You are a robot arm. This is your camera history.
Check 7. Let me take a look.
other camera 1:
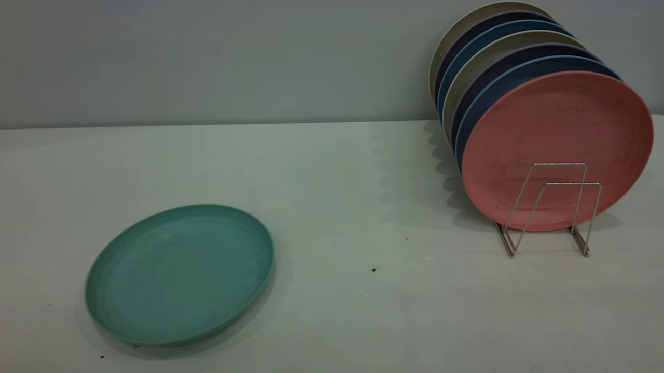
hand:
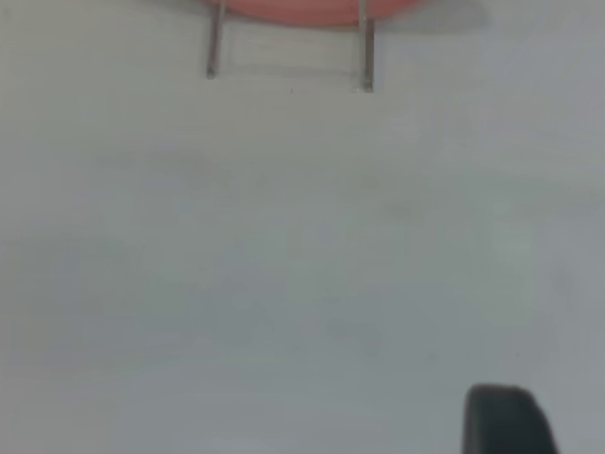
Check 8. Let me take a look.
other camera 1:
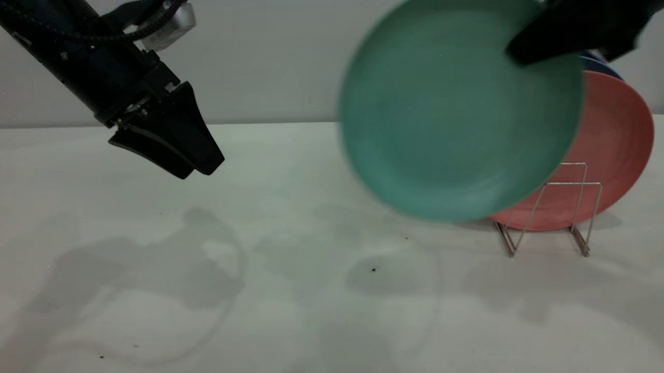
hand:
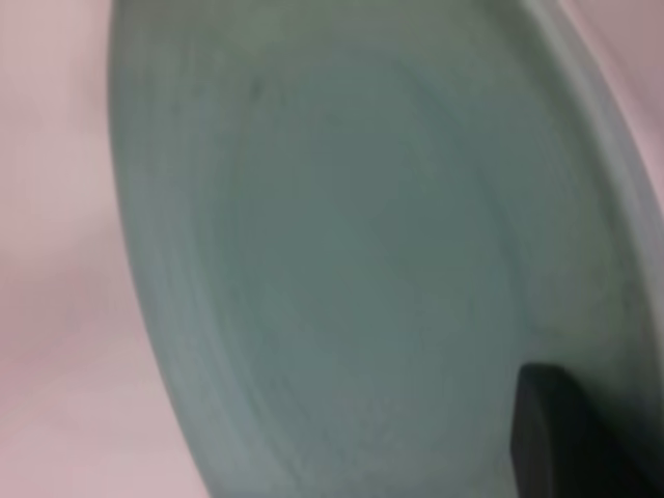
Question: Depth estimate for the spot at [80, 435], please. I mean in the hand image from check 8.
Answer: 336 mm

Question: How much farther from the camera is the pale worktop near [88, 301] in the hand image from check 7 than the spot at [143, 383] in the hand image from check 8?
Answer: 125 mm

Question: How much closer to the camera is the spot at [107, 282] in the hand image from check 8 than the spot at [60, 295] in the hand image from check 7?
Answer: 107 mm

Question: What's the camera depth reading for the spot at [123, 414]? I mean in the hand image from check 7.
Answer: 450 mm

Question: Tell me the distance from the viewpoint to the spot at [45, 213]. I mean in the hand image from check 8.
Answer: 381 mm

